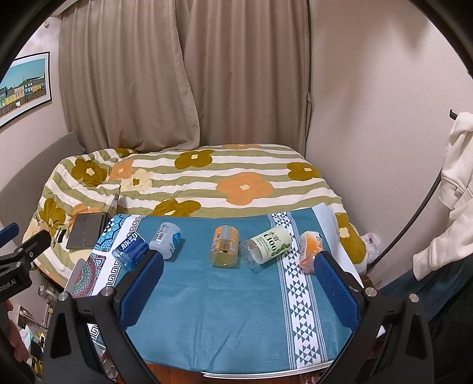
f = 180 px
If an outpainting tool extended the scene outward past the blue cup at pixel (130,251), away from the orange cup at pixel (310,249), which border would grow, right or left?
left

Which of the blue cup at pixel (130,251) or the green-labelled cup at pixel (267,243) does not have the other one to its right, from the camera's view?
the green-labelled cup

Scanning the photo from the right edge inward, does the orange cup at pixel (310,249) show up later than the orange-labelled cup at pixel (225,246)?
no

